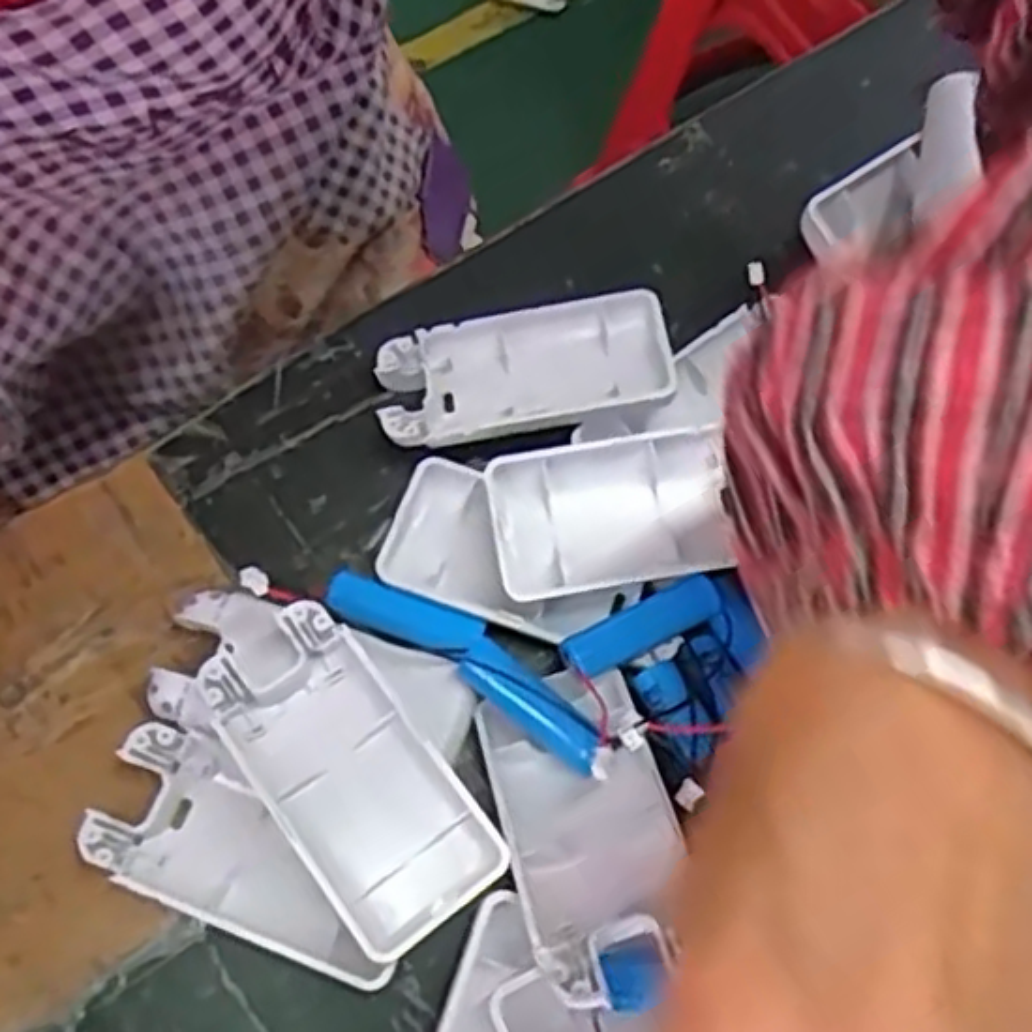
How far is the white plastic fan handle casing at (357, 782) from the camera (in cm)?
30.1
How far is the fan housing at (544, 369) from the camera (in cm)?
35.8
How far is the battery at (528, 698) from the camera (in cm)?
31.4
